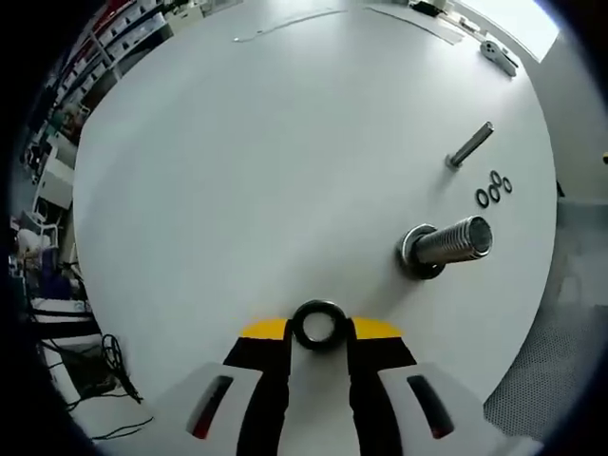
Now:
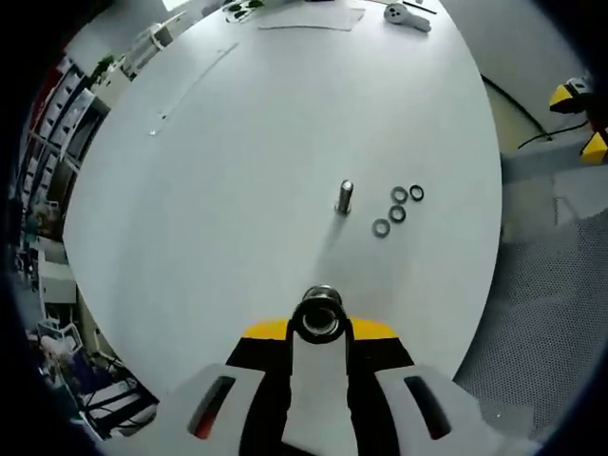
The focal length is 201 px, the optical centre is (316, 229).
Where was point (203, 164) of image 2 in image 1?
[304, 69]
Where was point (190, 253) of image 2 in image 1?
[250, 138]
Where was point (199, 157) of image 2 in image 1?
[300, 63]
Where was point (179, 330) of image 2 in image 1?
[174, 238]
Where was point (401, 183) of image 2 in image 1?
[497, 170]
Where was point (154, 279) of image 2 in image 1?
[173, 162]
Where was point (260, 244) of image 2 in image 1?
[362, 156]
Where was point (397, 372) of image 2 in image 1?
on the gripper
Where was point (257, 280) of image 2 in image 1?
[344, 195]
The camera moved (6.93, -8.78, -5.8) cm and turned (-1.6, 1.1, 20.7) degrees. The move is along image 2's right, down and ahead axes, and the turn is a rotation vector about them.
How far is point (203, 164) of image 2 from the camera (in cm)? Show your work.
Match in image 1: (304, 69)
Lens distortion: too large to triangulate
Estimated depth ≈ 23.3 cm
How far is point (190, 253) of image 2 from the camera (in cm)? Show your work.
Match in image 1: (250, 138)
Lens distortion: too large to triangulate
Estimated depth ≈ 21.3 cm
